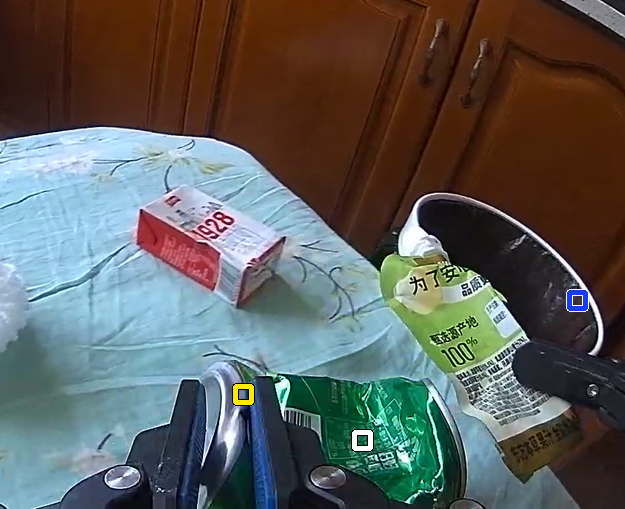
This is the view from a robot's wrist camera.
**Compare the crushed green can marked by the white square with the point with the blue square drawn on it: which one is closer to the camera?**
the crushed green can marked by the white square

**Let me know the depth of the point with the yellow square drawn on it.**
4.3 in

